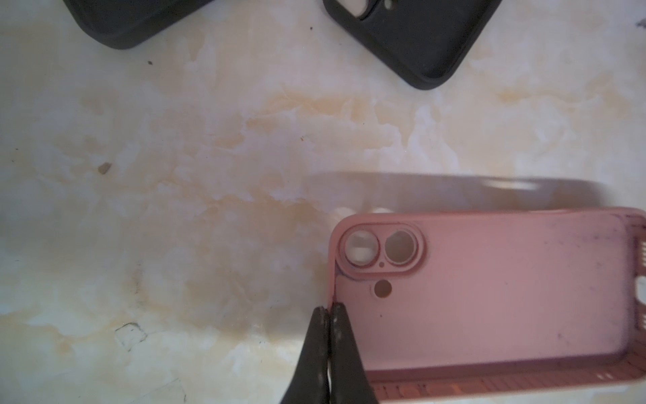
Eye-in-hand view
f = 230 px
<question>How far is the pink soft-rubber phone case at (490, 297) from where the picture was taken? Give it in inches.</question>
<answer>4.3</answer>
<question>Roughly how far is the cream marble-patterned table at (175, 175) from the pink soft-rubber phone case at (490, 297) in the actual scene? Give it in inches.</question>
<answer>6.4</answer>
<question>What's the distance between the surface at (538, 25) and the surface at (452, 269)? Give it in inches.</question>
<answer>4.9</answer>
